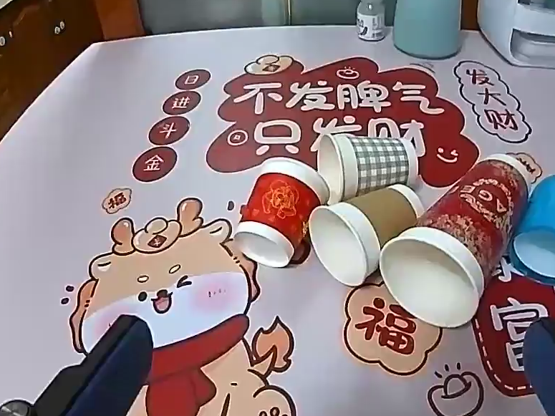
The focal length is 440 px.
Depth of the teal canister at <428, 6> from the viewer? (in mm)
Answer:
628 mm
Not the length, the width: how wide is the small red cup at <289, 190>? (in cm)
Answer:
5.7 cm
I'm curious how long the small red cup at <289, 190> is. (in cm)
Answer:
9.8 cm
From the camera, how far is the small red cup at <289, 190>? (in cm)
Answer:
37.9 cm
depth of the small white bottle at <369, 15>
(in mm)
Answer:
709 mm
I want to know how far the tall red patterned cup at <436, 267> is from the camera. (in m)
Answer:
0.329 m
